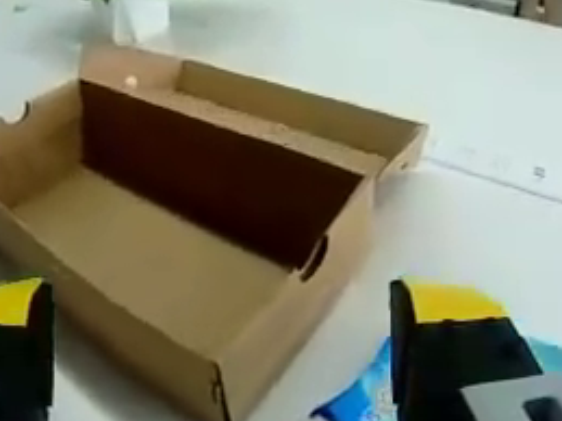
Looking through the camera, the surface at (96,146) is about 42.1 cm away.
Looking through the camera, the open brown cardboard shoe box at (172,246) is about 35.2 cm away.
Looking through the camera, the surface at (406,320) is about 9.4 cm away.
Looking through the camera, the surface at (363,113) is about 42.4 cm away.
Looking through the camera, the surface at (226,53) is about 67.1 cm away.
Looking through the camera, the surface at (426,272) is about 33.3 cm away.
